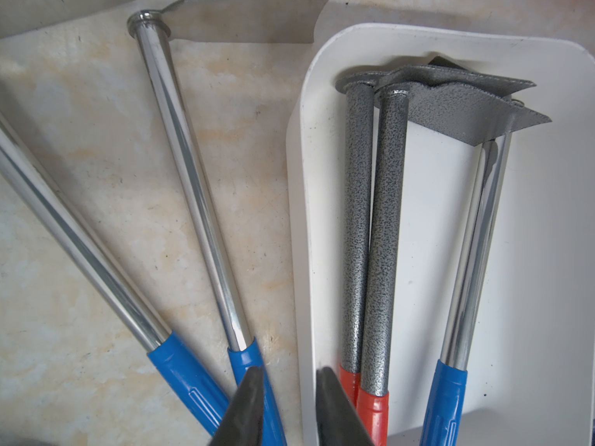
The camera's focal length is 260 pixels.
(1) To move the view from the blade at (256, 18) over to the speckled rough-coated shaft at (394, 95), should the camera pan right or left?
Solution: right
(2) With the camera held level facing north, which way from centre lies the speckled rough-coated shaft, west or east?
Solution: east
